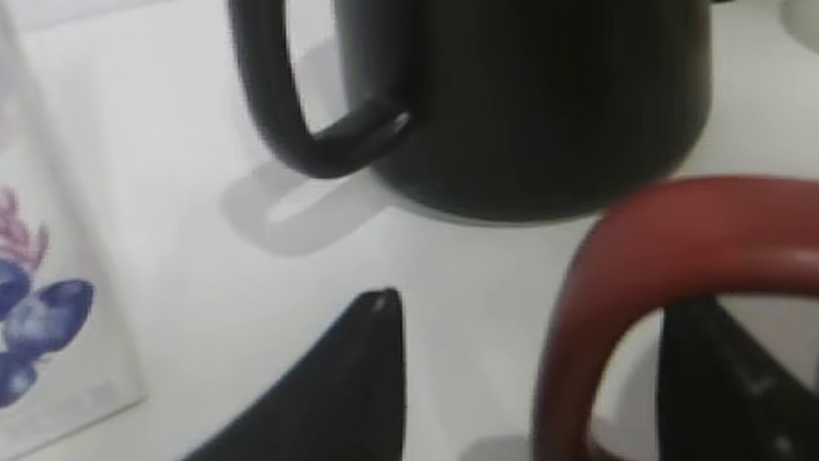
Query: how far do the fingers have to go forward to get to the carton at <8, 254>
Roughly is fine.
Result: About 17 mm along the axis.
Query: sideways move needed to align with the carton at <8, 254>? Roughly is fine.
Result: Roughly 78 mm to the left.
